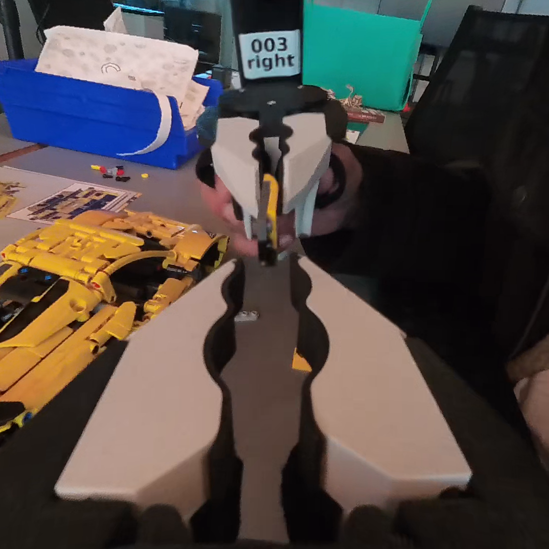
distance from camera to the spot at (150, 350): 9 centimeters
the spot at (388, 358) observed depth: 9 centimeters
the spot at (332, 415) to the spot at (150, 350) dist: 4 centimeters
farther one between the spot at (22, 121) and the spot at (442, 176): the spot at (22, 121)
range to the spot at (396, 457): 7 centimeters
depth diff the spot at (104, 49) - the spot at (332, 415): 60 centimeters
